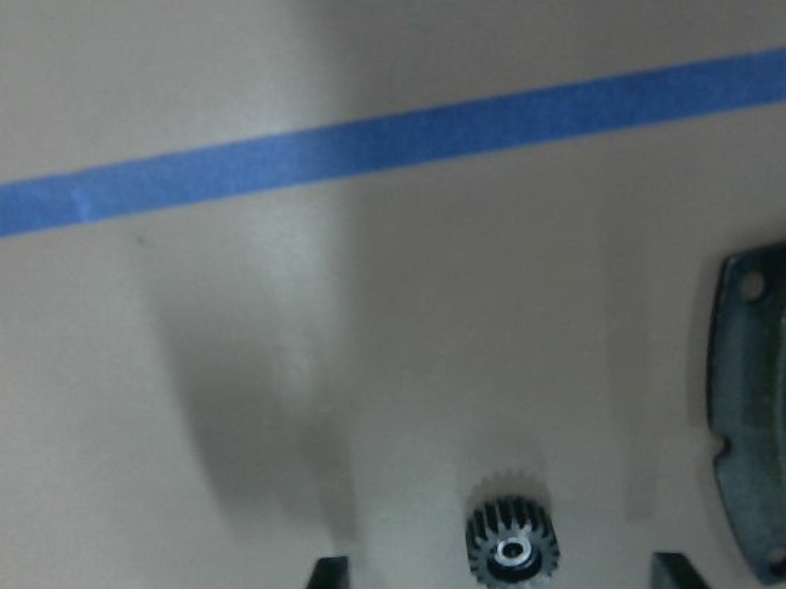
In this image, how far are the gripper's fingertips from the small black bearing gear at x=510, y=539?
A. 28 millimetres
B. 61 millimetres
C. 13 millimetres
C
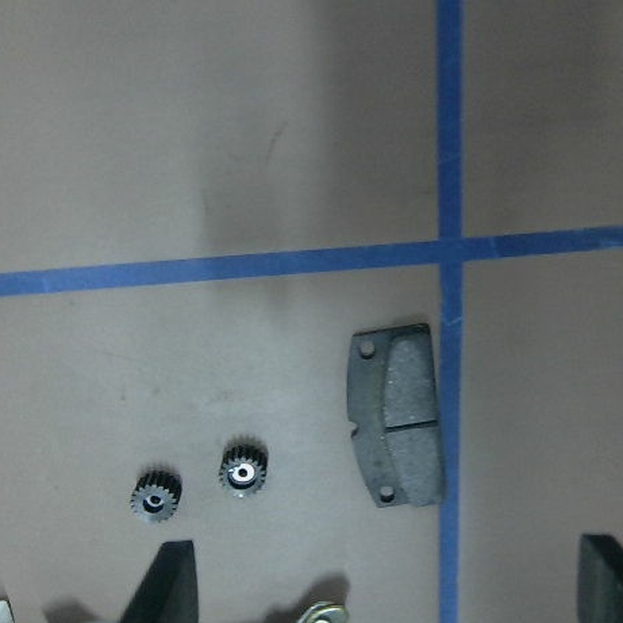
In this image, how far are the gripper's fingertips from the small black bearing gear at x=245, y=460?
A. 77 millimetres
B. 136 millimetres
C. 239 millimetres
B
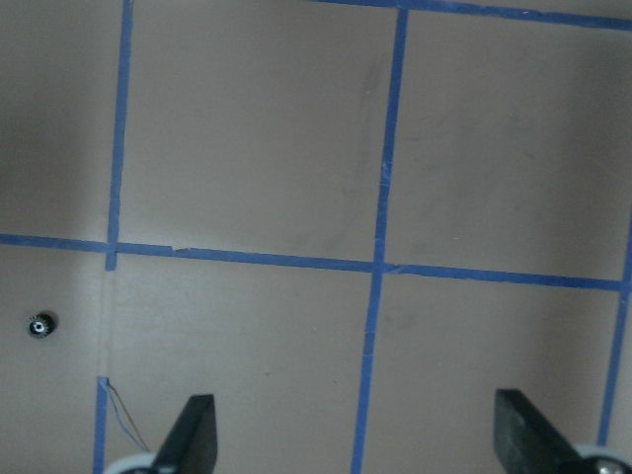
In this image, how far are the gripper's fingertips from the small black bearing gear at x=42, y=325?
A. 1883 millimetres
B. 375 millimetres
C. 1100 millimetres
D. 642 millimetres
B
